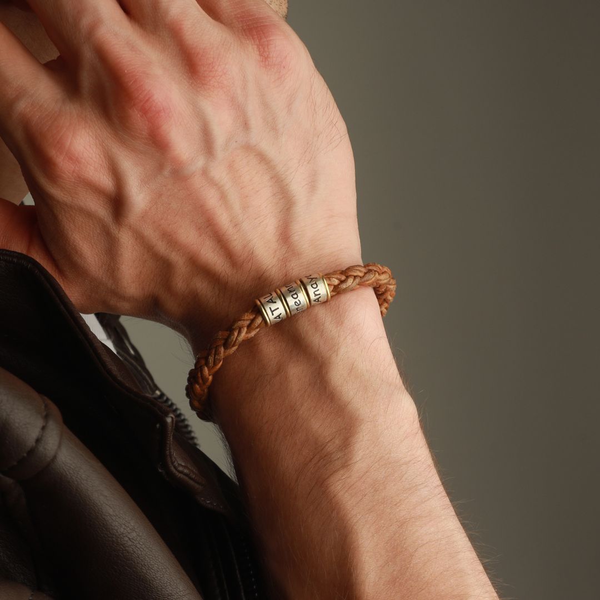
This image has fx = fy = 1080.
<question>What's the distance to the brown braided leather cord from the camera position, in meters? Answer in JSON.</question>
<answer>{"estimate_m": 0.336}</answer>
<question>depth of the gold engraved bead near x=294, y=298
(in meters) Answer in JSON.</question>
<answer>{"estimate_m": 0.338}</answer>
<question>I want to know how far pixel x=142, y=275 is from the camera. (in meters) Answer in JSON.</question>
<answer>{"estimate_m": 0.357}</answer>
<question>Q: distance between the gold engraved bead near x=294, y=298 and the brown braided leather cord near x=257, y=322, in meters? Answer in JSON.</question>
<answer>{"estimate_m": 0.014}</answer>
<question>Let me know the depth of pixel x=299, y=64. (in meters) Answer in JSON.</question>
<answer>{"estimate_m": 0.368}</answer>
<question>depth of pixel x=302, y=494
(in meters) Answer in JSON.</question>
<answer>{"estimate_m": 0.331}</answer>
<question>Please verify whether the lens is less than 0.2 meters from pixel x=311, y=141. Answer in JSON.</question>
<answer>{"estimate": false}</answer>
